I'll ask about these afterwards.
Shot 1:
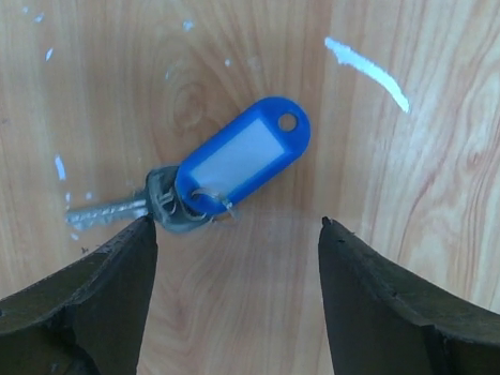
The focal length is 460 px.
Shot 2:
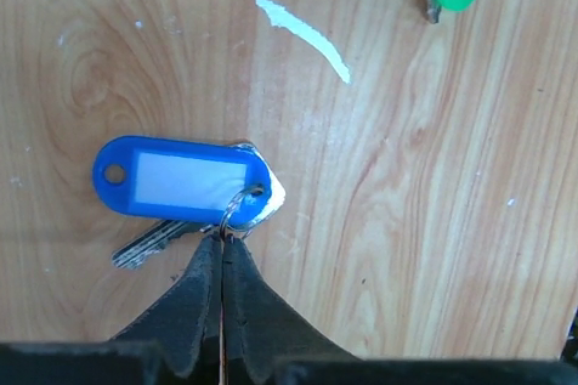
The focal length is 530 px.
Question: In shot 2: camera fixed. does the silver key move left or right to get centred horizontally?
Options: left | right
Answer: right

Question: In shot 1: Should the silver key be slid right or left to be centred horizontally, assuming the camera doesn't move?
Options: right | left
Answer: right

